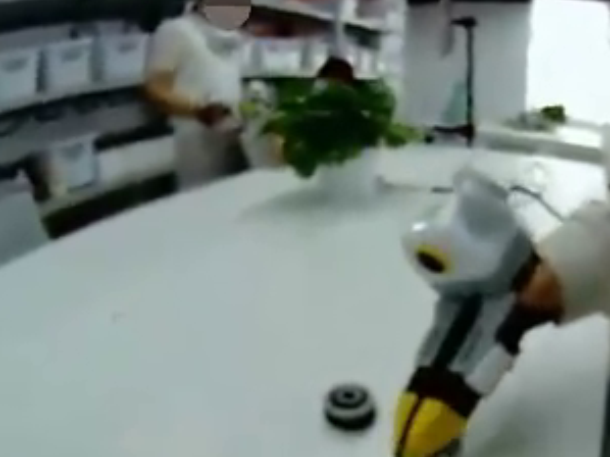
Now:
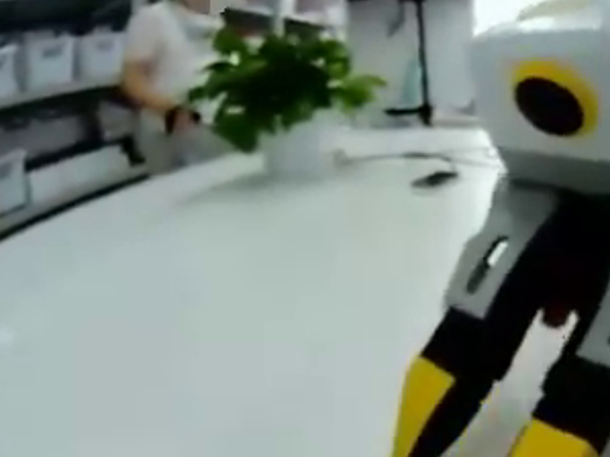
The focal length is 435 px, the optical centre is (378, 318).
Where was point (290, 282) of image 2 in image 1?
[333, 293]
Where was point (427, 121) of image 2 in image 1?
[469, 139]
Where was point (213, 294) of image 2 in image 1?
[284, 296]
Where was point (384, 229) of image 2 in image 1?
[399, 260]
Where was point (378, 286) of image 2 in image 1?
[384, 302]
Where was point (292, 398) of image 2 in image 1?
[328, 357]
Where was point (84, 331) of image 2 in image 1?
[201, 311]
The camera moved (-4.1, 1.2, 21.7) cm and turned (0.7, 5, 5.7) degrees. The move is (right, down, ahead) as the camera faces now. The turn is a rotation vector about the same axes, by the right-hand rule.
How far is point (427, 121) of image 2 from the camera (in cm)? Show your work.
Match in image 1: (469, 139)
Lens distortion: too large to triangulate
Depth ~ 200.2 cm
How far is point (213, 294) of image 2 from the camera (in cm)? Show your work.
Match in image 1: (284, 296)
Lens distortion: too large to triangulate
Depth ~ 32.8 cm
